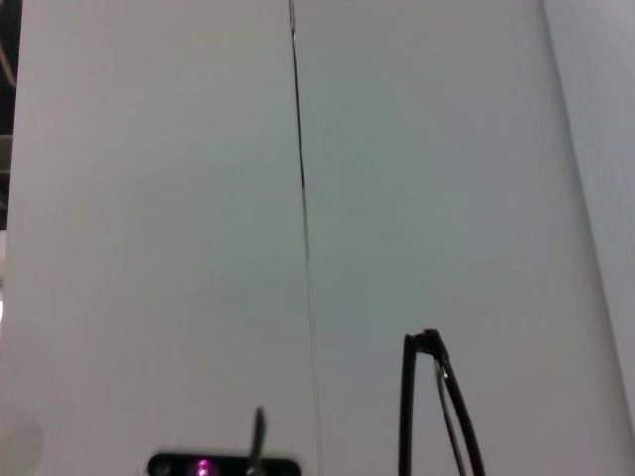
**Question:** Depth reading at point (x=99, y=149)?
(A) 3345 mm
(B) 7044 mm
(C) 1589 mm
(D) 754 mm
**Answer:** (D)

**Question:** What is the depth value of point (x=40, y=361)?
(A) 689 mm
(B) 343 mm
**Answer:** (A)

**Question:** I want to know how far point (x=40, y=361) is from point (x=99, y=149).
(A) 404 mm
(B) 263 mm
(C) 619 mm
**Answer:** (B)

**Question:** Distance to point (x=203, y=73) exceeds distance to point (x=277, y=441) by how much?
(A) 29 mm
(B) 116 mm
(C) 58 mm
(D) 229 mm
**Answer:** (B)

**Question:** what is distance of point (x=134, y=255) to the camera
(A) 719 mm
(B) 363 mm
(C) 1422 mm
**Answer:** (A)

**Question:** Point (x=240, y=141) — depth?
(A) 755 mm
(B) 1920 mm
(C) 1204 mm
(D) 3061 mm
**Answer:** (A)

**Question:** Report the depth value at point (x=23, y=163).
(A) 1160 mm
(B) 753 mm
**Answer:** (B)

